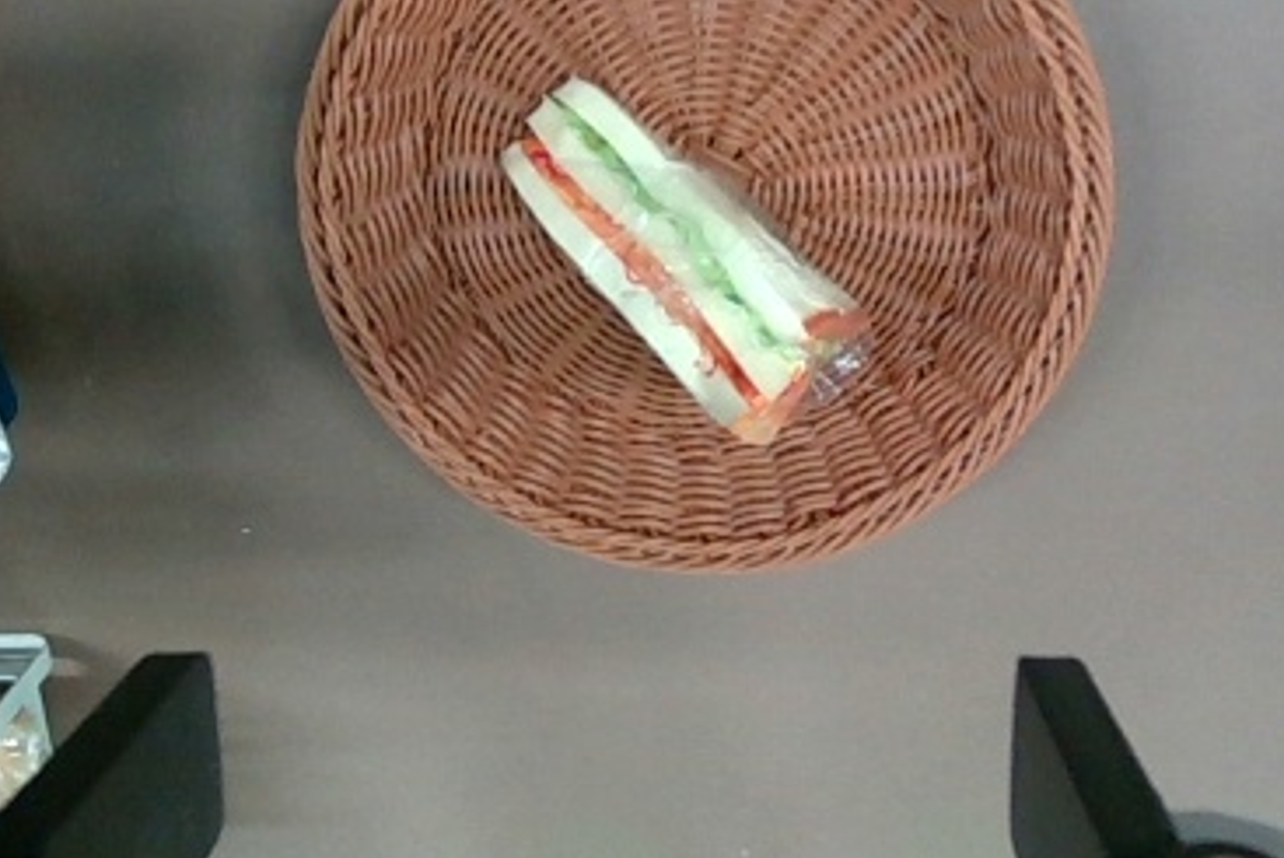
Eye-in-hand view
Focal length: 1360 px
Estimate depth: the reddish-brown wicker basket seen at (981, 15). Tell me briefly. 0.486 m.
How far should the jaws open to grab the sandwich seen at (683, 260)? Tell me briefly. About 0.057 m, judging by the image.
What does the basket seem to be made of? Woven wicker or a similar material
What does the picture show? A wrapped sandwich lies in a round woven basket on a grey surface, with dark gripper jaws at the bottom corners.
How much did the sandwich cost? The photo doesn't show what the sandwich cost.
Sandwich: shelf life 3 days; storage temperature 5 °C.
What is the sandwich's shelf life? The sandwich's shelf life is 3 days.
